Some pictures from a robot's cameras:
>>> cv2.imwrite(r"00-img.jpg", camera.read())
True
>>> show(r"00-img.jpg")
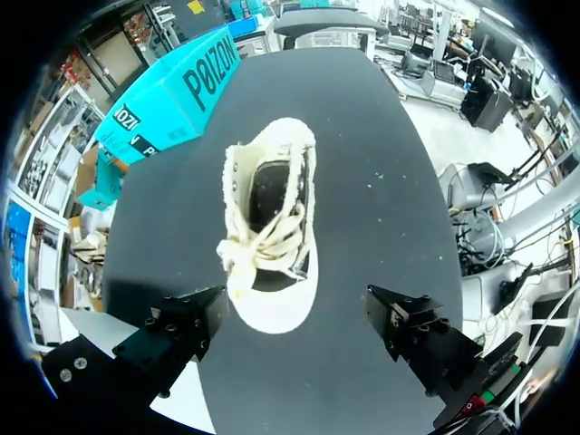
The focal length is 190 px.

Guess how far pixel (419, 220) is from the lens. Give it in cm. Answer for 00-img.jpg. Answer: about 21.5 cm
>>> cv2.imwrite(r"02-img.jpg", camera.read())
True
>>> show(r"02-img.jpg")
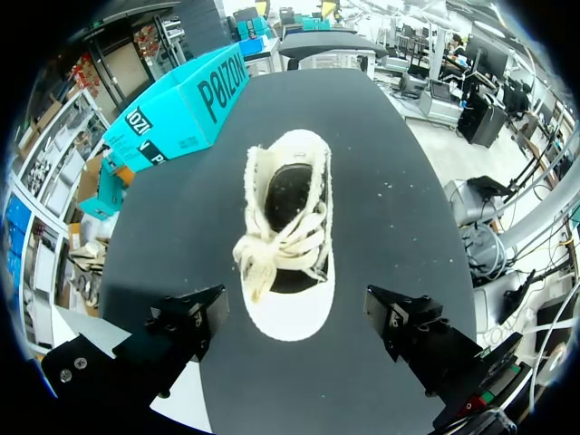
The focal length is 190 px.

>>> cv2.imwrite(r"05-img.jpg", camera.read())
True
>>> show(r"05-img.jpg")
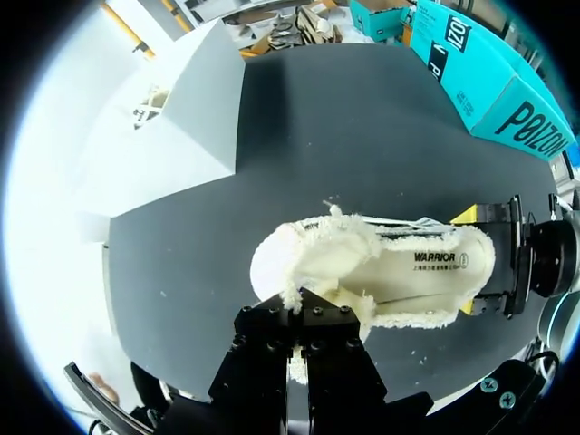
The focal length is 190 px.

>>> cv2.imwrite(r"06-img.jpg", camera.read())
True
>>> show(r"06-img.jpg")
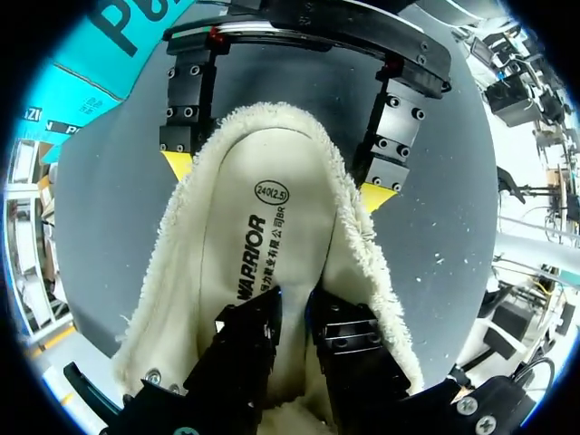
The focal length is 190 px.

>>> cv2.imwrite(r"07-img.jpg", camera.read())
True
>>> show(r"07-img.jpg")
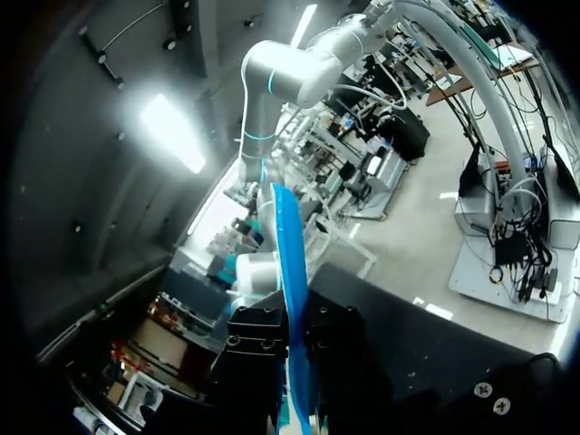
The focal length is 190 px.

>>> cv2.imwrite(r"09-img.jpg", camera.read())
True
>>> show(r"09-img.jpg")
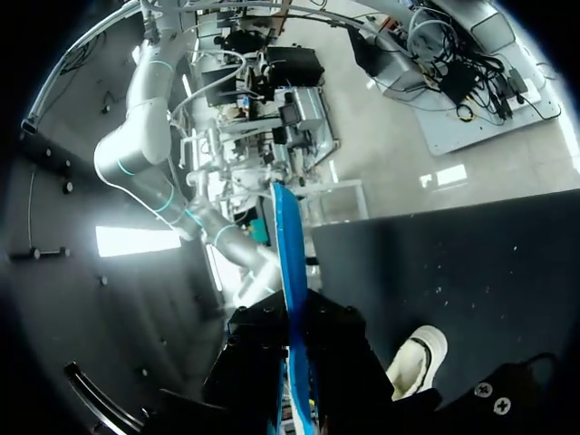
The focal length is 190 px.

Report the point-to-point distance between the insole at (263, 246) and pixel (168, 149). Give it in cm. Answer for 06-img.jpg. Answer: about 7.0 cm
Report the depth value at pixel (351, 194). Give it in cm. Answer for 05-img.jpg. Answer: about 21.0 cm
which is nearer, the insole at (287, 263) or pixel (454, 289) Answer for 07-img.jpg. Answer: the insole at (287, 263)
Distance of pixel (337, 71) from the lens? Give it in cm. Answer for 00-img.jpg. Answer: about 35.3 cm
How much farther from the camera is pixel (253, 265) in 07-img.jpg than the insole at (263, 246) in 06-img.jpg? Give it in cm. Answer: 28.4 cm
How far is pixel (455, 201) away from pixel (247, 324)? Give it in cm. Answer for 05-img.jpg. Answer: about 25.8 cm
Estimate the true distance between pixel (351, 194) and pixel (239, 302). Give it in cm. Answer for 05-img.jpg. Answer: about 18.6 cm
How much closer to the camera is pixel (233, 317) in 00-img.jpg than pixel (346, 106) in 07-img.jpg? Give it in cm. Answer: 157.0 cm
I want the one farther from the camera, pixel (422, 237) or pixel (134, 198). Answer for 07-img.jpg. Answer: pixel (134, 198)
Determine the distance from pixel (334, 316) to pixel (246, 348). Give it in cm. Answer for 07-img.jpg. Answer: about 4.3 cm
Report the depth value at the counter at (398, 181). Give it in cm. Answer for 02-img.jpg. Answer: about 25.3 cm
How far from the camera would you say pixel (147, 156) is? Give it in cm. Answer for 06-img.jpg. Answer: about 11.2 cm
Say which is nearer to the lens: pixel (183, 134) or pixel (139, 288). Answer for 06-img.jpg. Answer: pixel (183, 134)
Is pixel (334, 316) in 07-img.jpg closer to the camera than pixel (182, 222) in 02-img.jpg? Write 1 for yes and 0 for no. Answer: 1
